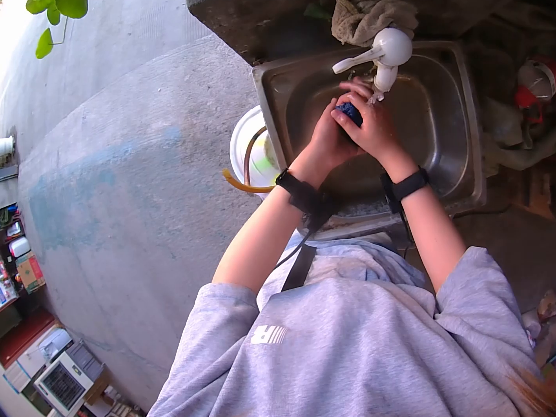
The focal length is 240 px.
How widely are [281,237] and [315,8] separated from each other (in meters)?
0.306

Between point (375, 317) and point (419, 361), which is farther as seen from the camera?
point (375, 317)

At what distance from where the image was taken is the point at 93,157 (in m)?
1.633

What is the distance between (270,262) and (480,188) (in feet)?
1.571

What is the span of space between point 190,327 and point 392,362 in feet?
0.691

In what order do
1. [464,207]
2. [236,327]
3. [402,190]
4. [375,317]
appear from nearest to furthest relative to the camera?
[375,317]
[236,327]
[402,190]
[464,207]

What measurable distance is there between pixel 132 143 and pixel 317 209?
167.9 centimetres

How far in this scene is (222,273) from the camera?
303 mm

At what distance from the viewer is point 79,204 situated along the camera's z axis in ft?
5.858

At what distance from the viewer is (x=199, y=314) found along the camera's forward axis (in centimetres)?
25.4

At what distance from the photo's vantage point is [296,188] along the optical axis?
0.326m

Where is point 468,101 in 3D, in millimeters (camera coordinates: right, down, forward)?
(390, -221, 349)

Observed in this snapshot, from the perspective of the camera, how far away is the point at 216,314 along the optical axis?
0.813 ft

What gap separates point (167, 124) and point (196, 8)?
1.368 meters

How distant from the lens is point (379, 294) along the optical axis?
25.2 centimetres

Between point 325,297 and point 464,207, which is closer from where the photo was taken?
point 325,297

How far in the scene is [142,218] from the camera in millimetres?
1614

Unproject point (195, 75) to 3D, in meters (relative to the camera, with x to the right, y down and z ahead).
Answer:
(-0.562, -0.850, 1.339)

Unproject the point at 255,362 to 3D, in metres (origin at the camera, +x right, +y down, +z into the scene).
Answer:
(-0.025, 0.141, 0.190)

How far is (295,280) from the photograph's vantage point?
1.325 feet

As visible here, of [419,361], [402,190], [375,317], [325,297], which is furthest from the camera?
[402,190]

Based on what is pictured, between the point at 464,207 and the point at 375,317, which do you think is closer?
the point at 375,317

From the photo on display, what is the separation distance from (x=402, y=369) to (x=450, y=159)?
0.511 m
